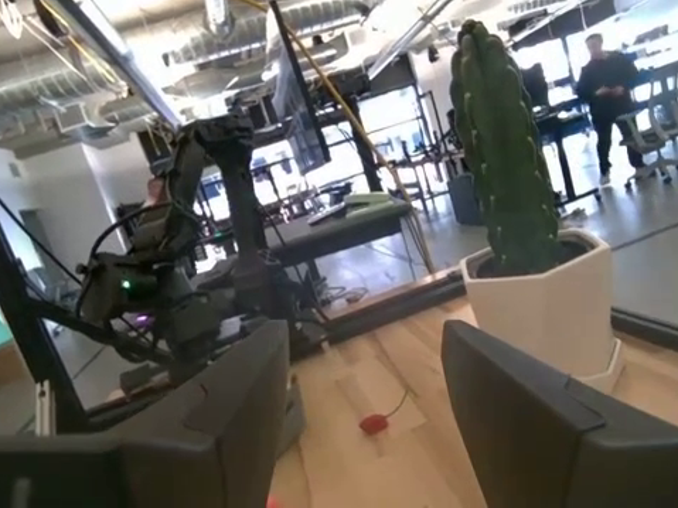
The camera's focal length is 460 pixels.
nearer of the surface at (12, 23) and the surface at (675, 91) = the surface at (12, 23)
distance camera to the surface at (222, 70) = 5.0 metres
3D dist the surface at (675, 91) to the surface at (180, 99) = 4.6 metres
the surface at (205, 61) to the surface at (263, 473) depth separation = 4.5 metres
